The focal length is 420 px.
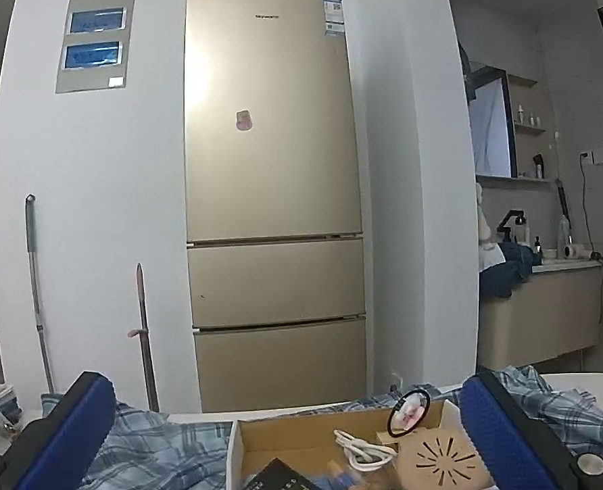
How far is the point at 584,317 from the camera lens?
157.0 centimetres

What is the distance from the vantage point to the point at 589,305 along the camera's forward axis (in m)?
1.571

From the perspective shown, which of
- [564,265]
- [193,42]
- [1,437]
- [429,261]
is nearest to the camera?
[1,437]

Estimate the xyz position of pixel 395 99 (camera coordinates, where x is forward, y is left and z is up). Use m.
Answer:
(1.544, -0.374, 0.576)

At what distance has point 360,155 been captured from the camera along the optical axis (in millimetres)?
1834

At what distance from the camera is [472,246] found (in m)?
1.445

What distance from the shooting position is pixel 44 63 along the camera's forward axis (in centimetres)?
148.8

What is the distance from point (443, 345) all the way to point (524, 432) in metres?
1.463

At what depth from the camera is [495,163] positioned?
2.065m

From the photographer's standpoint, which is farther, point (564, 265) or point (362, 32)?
point (362, 32)

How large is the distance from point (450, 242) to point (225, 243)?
79.2 cm

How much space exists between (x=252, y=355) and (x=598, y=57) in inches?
88.90

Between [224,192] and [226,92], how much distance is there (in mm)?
306

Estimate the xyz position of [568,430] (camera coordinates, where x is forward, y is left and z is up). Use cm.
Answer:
(33.9, -28.3, -19.3)

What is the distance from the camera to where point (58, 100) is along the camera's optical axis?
1.511 metres

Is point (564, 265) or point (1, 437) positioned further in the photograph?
point (564, 265)

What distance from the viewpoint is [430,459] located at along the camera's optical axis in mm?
304

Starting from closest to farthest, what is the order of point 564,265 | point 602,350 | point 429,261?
point 429,261, point 564,265, point 602,350

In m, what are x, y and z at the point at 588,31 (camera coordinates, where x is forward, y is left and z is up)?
(1.665, -1.594, 1.187)

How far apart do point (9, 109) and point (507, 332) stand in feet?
7.609

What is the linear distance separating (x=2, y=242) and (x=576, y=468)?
1.939 metres

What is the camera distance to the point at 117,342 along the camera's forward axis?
62.00 inches

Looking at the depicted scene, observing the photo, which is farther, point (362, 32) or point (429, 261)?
point (362, 32)
